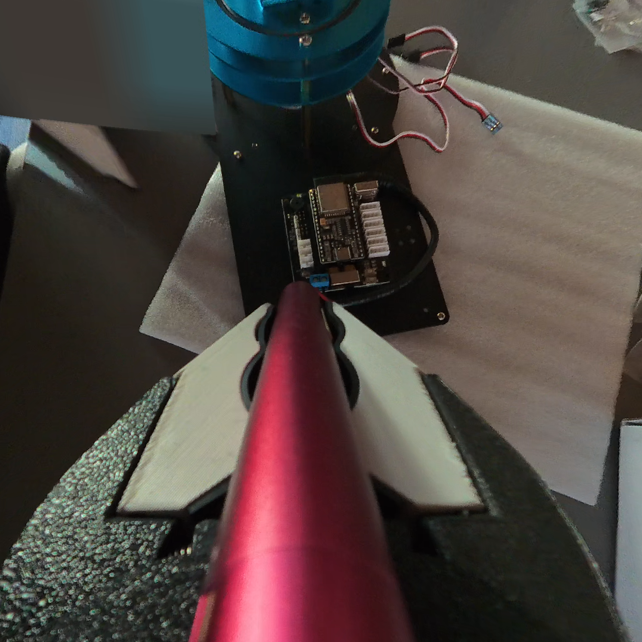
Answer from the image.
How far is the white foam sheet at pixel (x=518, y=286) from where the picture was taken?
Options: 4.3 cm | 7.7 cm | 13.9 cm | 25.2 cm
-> 25.2 cm
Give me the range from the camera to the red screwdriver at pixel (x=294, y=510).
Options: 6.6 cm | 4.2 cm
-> 4.2 cm
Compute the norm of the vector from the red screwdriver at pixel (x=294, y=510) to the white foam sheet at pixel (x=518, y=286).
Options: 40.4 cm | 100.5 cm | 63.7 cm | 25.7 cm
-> 25.7 cm
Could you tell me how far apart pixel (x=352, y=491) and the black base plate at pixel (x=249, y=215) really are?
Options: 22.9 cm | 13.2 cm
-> 22.9 cm
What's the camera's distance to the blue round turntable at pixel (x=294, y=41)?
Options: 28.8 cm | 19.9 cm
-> 19.9 cm
